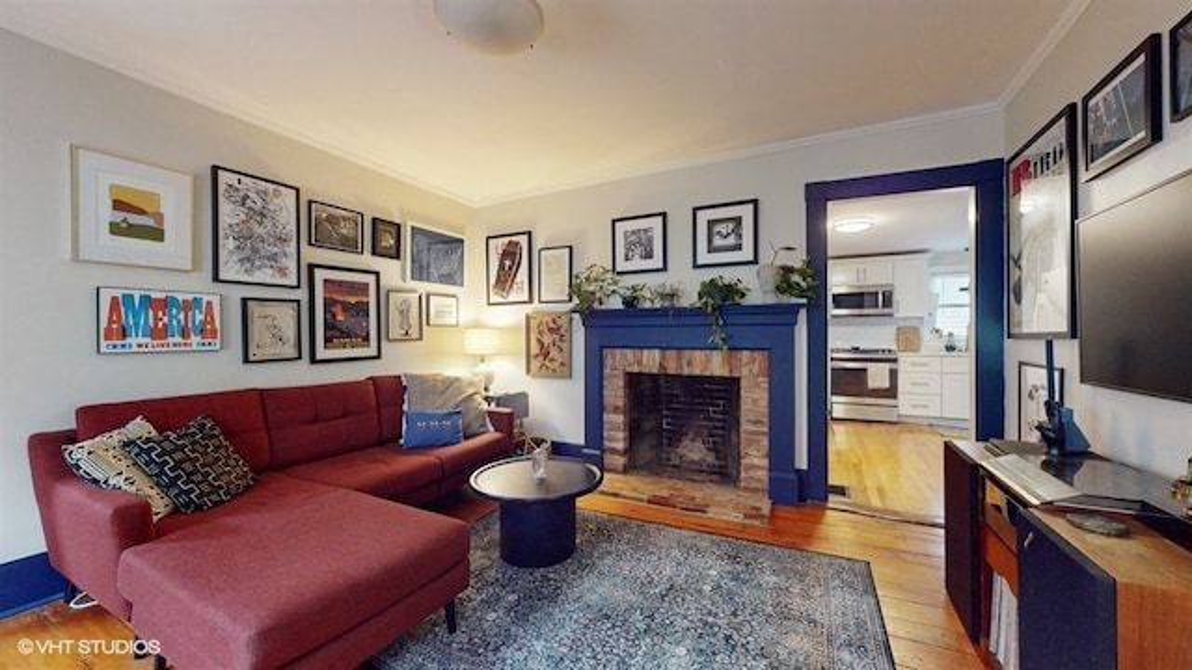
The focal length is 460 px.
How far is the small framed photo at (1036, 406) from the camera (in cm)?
228.3
